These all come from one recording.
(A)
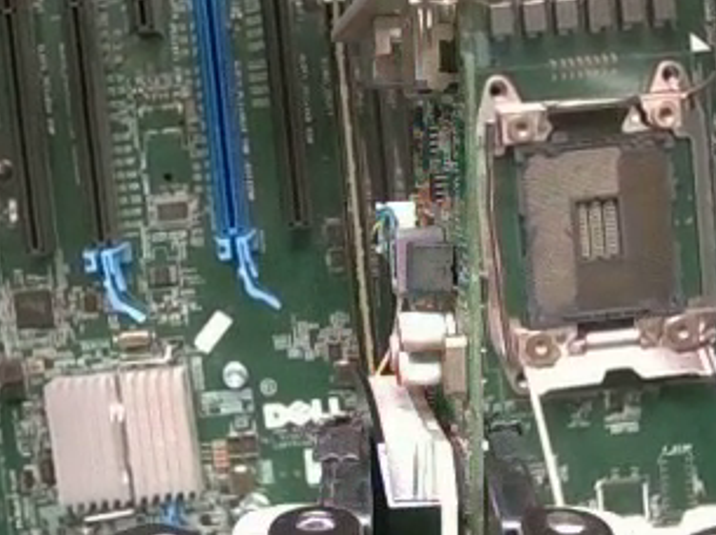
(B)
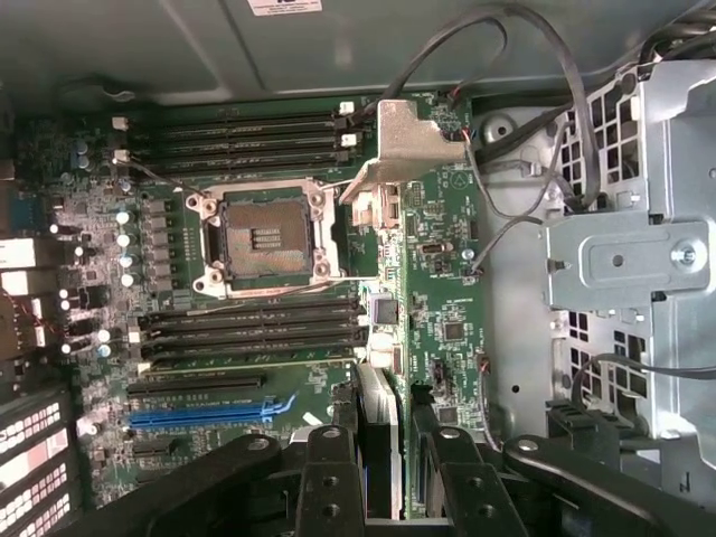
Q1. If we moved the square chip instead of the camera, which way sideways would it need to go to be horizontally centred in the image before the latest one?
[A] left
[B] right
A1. [A]

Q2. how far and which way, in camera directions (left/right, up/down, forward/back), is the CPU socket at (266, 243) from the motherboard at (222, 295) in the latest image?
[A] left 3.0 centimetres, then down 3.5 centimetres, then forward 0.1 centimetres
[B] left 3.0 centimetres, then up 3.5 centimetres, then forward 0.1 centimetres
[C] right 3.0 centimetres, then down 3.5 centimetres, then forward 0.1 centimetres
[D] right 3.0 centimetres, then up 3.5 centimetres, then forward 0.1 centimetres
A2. [D]

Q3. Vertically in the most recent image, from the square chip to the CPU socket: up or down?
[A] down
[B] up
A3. [B]

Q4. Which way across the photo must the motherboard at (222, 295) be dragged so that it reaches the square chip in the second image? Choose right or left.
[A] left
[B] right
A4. [B]

